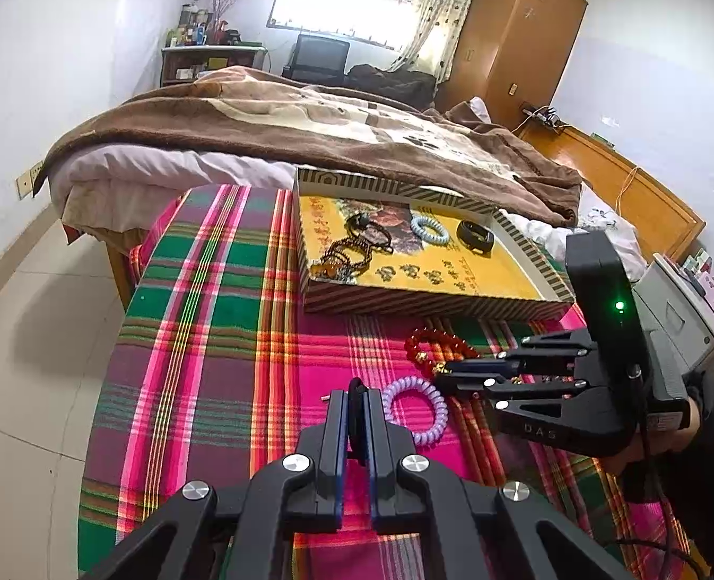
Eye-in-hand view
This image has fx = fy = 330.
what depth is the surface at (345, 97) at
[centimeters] 147.1 centimeters
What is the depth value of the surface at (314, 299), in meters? 0.253 meters
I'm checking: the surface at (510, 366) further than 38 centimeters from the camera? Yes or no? no
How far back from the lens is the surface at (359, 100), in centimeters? 155.7 centimeters
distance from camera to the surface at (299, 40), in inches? 78.0 inches
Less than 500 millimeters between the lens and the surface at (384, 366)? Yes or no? yes
